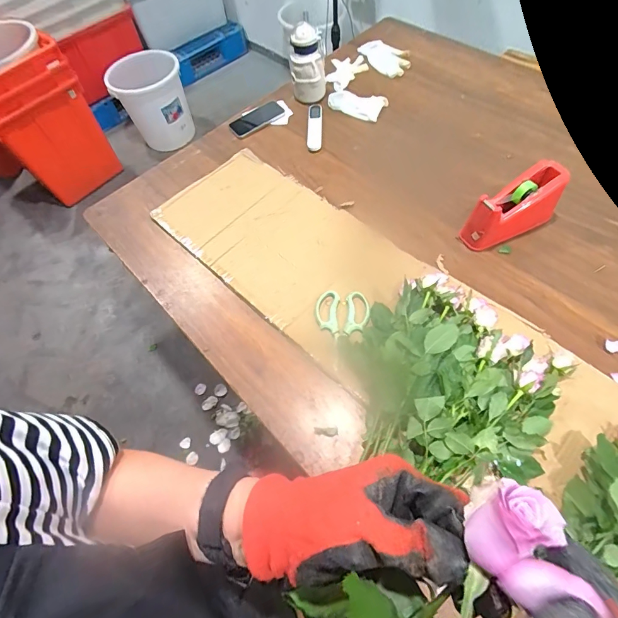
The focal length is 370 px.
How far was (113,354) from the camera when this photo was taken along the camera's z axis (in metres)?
1.574

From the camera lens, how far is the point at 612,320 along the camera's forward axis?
69.3 cm

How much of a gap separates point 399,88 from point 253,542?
1404 millimetres

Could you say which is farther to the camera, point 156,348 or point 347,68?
point 156,348

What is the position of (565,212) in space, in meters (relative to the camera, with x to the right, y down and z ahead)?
(0.587, -0.222, 0.850)

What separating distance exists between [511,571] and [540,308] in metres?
0.664

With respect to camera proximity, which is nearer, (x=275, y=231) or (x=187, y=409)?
(x=275, y=231)

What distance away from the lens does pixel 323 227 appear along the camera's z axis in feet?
2.795

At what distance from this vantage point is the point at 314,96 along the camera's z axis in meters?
1.227

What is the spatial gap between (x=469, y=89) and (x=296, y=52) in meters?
0.567

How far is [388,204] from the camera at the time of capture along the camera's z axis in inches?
35.57

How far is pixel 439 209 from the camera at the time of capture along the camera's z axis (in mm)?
892

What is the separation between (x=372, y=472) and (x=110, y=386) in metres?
1.521

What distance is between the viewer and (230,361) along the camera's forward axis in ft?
2.267

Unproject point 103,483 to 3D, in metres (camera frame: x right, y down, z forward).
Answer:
(-0.168, 0.143, 0.303)

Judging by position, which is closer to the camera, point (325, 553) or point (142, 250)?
point (325, 553)

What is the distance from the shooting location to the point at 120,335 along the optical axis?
5.356 feet

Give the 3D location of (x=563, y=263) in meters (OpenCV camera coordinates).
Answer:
(0.531, -0.095, 0.773)

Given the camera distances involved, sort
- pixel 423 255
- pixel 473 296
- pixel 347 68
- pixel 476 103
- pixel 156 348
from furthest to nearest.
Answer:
pixel 156 348
pixel 347 68
pixel 476 103
pixel 423 255
pixel 473 296

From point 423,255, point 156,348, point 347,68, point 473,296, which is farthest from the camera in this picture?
point 156,348

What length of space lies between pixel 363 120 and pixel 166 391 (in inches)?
46.81

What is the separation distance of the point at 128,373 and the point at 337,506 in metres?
1.503

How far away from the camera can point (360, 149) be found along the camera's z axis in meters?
1.034
